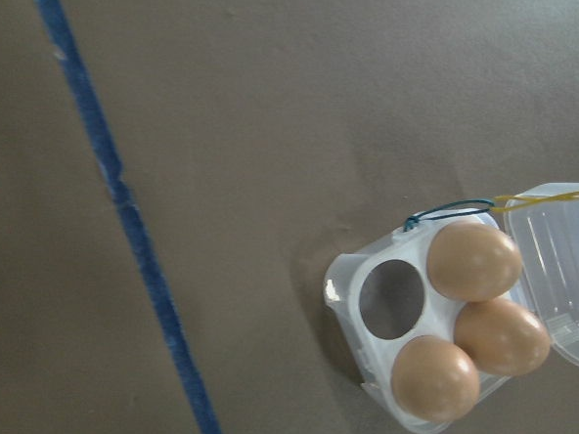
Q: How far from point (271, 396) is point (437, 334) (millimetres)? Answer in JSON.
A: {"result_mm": 99}
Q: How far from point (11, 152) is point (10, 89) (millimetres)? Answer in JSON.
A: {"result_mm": 28}
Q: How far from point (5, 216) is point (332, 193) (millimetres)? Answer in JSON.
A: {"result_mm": 162}
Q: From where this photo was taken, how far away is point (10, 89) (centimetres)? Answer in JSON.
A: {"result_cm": 19.8}
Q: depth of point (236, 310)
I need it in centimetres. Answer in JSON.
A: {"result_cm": 24.1}
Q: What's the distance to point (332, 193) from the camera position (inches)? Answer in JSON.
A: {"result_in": 10.3}
